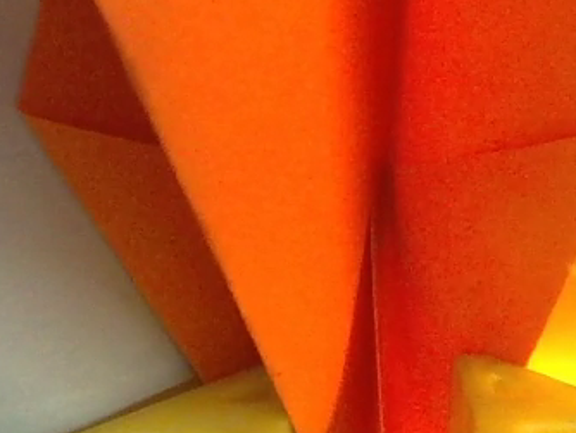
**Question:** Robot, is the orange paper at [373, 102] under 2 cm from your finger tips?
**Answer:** no

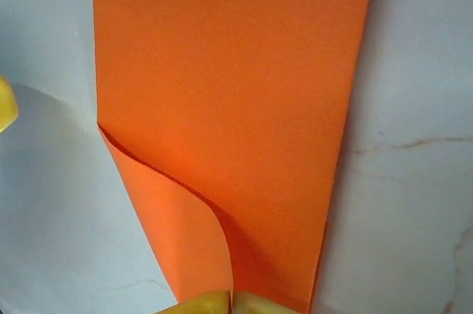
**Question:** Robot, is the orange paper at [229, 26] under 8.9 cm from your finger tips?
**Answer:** yes

